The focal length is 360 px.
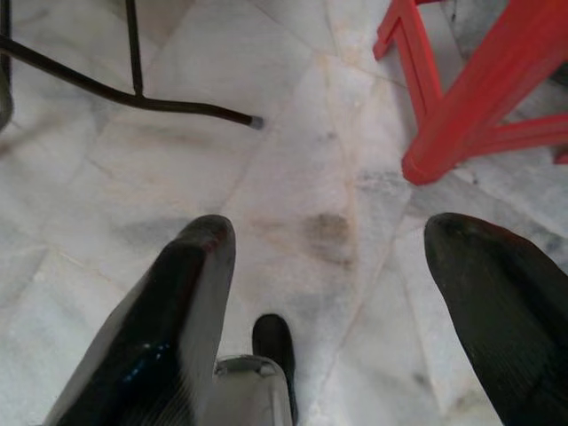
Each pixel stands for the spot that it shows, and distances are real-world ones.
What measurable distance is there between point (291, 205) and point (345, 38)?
400 millimetres

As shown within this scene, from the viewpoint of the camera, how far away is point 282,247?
27.05 inches

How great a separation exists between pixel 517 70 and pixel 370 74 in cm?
39.9

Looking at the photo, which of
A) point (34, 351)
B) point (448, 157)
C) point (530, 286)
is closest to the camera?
point (530, 286)

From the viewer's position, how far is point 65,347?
67.1 centimetres

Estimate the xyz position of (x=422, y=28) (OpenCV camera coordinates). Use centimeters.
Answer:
(22.4, -29.6, 57.6)

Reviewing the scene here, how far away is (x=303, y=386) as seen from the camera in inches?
24.95

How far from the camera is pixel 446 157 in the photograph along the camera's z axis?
0.584 meters

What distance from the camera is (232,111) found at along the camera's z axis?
70.2 cm

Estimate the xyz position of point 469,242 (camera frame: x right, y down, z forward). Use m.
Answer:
(0.041, 0.007, 0.079)

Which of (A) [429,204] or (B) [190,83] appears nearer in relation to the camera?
(A) [429,204]

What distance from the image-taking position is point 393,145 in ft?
2.367

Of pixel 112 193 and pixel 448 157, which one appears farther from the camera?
pixel 112 193

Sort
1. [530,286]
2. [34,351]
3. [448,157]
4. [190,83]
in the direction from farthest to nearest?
1. [190,83]
2. [34,351]
3. [448,157]
4. [530,286]

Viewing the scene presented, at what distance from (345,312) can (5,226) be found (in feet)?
2.332

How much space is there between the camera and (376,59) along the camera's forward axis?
2.528 feet

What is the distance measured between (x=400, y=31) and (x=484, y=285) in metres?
0.684

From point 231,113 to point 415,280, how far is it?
472mm

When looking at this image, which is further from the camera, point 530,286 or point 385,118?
point 385,118

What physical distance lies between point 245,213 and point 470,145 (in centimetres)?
41.1

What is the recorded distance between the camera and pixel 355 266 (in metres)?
0.673

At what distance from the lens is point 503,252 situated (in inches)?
2.78

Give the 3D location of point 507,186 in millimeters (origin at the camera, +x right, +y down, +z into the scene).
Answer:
(437, -49, 701)
